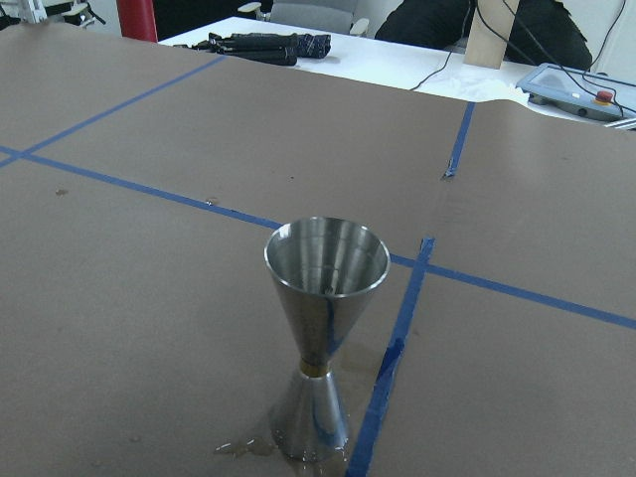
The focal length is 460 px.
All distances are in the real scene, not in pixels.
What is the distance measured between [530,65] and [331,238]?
128.2 cm

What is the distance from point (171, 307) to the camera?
0.309m

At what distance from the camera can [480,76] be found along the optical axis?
111.4cm

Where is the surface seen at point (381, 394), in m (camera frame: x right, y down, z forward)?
(0.036, 0.088, 0.265)

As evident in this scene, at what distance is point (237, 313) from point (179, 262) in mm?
70

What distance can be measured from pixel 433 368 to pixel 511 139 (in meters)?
0.388

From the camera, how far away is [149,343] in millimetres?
284

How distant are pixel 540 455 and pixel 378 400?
0.087 meters

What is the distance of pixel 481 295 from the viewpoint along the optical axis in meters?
0.337

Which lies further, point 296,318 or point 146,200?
point 146,200

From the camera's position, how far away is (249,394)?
10.21 inches

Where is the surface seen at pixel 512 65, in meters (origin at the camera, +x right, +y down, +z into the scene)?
(0.507, -0.461, 1.208)

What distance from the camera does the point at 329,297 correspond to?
158mm

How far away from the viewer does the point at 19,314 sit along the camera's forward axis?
0.296 metres

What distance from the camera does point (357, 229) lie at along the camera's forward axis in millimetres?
191

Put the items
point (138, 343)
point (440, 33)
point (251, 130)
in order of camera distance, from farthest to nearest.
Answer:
point (440, 33) → point (251, 130) → point (138, 343)

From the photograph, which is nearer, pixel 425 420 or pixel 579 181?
pixel 425 420

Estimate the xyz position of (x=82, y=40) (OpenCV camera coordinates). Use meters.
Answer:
(-0.404, -0.345, 0.789)

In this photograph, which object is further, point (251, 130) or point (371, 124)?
point (371, 124)

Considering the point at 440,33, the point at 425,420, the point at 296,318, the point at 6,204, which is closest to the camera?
the point at 296,318

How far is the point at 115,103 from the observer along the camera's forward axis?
581mm

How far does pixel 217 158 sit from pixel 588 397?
383 mm

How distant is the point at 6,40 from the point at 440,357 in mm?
867
